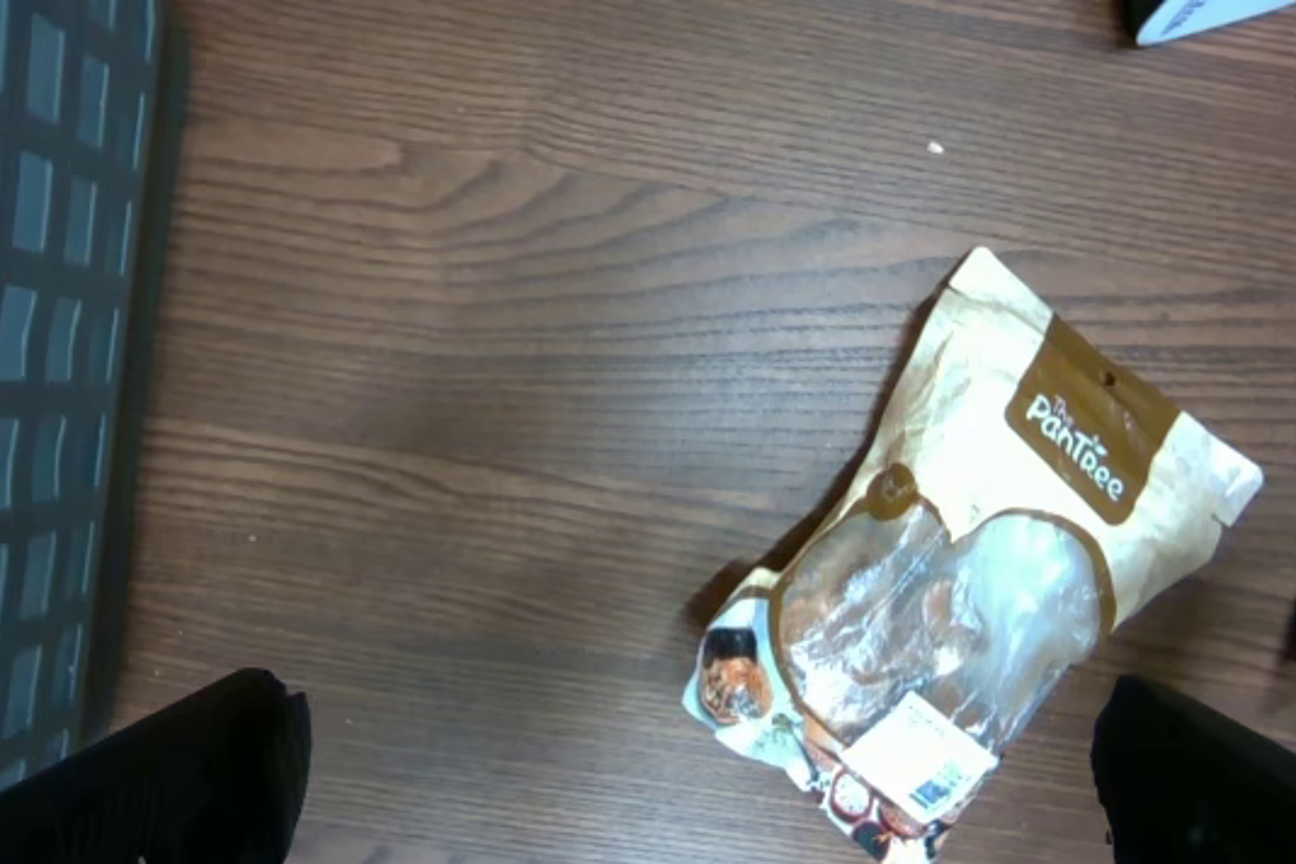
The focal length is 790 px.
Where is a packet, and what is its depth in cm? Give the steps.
Pixel: (1047, 493)
Endpoints: (799, 785), (1119, 367)
Apparent span = √((1119 − 799)² + (785 − 367)²) = 526 px
True span ≈ 21.4 cm
Distance = focal length × true span ÷ apparent span = 790 × 21.4 ÷ 526 = 32.1 cm
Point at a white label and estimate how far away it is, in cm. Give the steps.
Pixel: (923, 763)
Endpoints: (888, 796), (950, 722)
Apparent span = √((950 − 888)² + (796 − 722)²) = 97 px
True span ≈ 3.8 cm
Distance = focal length × true span ÷ apparent span = 790 × 3.8 ÷ 97 = 30.9 cm
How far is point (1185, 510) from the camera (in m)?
0.327
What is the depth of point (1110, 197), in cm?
33.7
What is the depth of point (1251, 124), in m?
0.341
